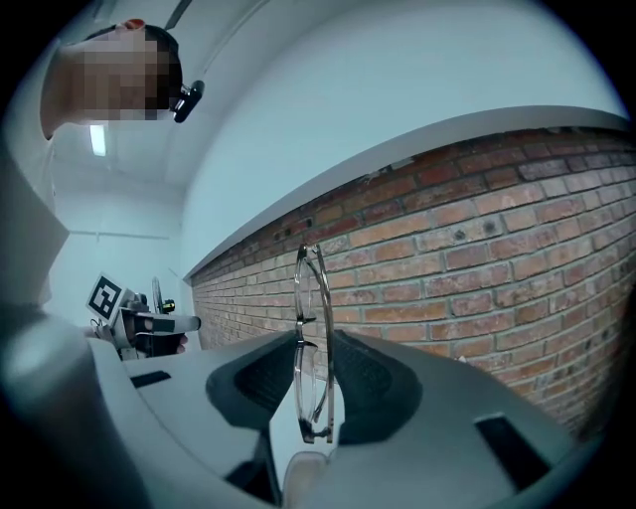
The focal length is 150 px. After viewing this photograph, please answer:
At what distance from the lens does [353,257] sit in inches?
17.80

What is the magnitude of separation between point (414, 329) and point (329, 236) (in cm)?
38.4

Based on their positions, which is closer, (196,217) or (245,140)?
(245,140)

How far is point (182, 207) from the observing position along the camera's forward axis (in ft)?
6.601

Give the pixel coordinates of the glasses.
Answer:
(315,333)

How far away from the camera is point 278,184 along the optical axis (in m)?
0.460

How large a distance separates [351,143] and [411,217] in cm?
24.5

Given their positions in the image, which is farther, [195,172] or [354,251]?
[195,172]

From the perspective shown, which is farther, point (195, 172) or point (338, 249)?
point (195, 172)

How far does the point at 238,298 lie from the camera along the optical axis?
2.880 ft

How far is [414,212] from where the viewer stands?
35.0cm

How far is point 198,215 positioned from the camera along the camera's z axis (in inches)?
45.57

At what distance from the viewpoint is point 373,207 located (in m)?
0.419

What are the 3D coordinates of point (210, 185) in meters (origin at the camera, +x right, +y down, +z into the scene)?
(-0.859, -0.568, 0.983)

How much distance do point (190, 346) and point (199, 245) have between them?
1.841 meters

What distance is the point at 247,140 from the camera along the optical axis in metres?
0.646

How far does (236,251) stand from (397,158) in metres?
0.977

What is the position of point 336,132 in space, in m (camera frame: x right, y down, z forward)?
(0.051, -0.335, 0.336)
